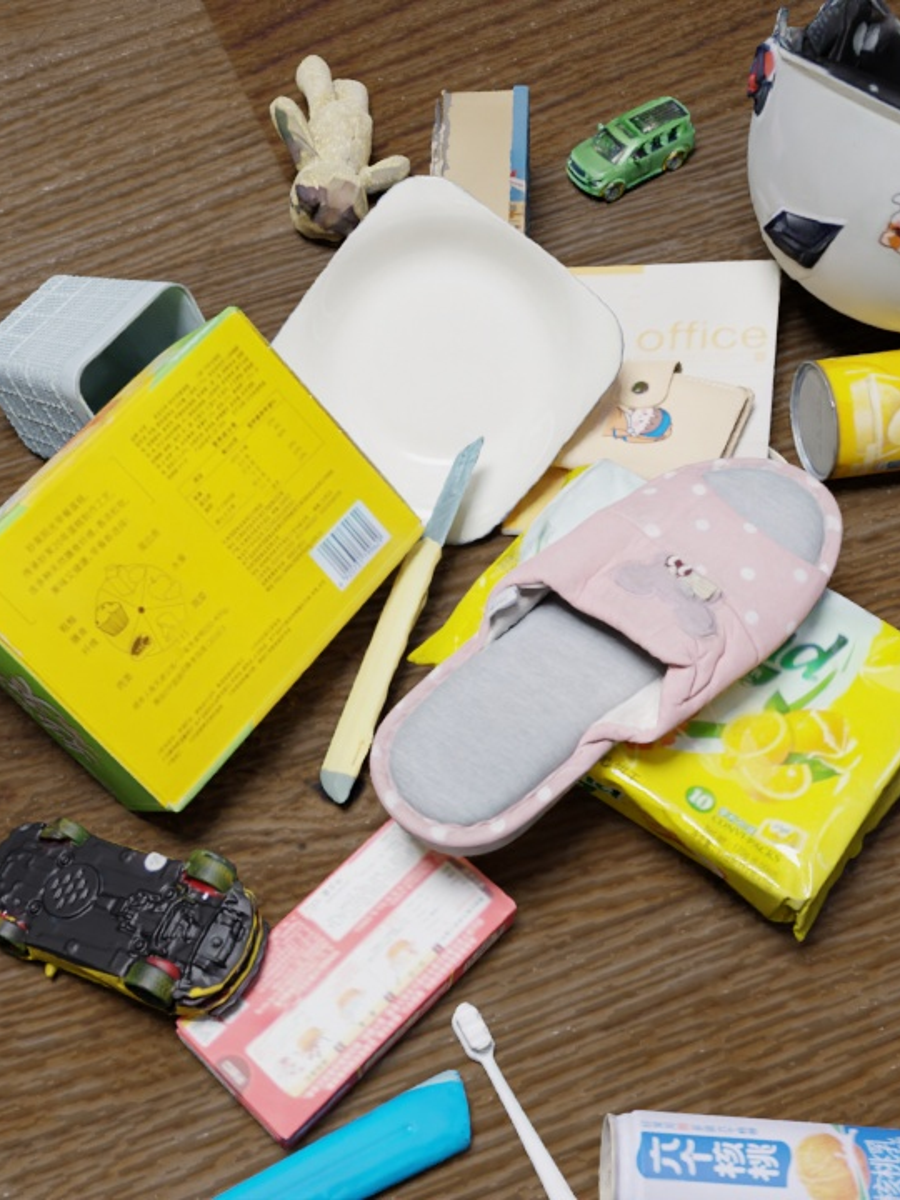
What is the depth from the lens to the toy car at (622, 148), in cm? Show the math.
Edge pixels: (569, 181), (691, 117)
Physical span across the line of sight ≈ 9.0 cm
Span in the image = √((691 − 569)² + (181 − 117)²) = 138 px
Focal length ≈ 1530 px
Depth = focal length × physical span / span in the image = 1530 × 9.0 / 138 = 99.8 cm
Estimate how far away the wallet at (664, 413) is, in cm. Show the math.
Edge pixels: (554, 463), (750, 391)
Physical span across the line of sight ≈ 11.8 cm
Span in the image = √((750 − 554)² + (463 − 391)²) = 209 px
Depth = focal length × physical span / span in the image = 1530 × 11.8 / 209 = 86.4 cm
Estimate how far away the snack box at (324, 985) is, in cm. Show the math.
Edge pixels: (232, 1094), (465, 861)
Physical span across the line of sight ≈ 15.4 cm
Span in the image = √((465 − 232)² + (1094 − 861)²) = 330 px
Depth = focal length × physical span / span in the image = 1530 × 15.4 / 330 = 71.4 cm
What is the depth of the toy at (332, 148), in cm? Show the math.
Edge pixels: (275, 98), (353, 230)
Physical span across the line of sight ≈ 10.0 cm
Span in the image = √((353 − 275)² + (230 − 98)²) = 153 px
Depth = focal length × physical span / span in the image = 1530 × 10.0 / 153 = 100.0 cm
